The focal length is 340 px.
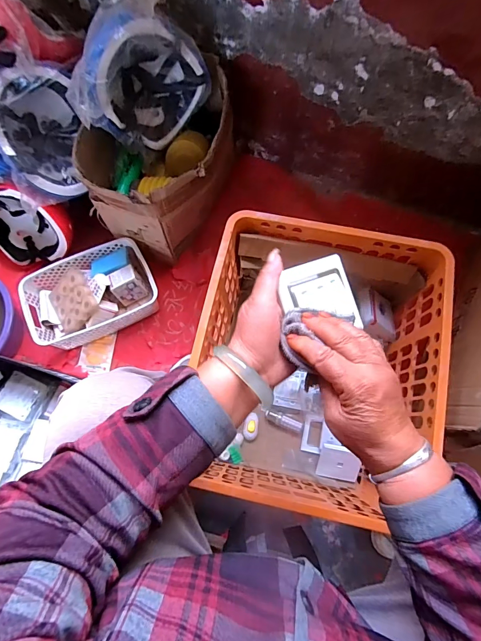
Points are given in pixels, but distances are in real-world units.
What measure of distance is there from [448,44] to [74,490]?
842 millimetres

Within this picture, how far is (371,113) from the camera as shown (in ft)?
2.493

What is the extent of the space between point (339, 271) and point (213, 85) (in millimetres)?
670

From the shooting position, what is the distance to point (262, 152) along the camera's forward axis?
97.4cm

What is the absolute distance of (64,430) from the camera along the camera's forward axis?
32.8 centimetres

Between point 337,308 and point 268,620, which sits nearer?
point 268,620

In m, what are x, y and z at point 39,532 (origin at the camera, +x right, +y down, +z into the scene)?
(-0.136, 0.144, 0.221)

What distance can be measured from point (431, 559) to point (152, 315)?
74.9 cm

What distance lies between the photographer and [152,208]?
0.693 metres

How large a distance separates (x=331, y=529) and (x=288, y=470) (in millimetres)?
161

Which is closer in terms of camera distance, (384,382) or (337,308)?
(384,382)

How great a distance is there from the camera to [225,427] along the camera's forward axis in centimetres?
29.3

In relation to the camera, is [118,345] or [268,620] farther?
[118,345]

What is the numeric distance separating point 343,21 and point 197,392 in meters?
0.709

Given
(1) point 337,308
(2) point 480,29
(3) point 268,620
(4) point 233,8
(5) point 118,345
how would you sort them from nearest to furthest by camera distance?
(3) point 268,620
(1) point 337,308
(2) point 480,29
(4) point 233,8
(5) point 118,345

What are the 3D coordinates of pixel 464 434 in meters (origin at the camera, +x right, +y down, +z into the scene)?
(0.365, 0.187, 0.538)

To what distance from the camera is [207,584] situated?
0.795 feet

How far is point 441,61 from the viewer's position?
62.4 centimetres

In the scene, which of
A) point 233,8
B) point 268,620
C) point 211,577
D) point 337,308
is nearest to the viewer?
point 268,620

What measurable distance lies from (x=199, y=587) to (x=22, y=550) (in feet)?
0.405

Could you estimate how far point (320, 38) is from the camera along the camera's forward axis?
2.156 ft

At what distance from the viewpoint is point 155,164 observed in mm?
801

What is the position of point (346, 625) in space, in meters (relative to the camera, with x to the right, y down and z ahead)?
(0.081, 0.233, 0.242)
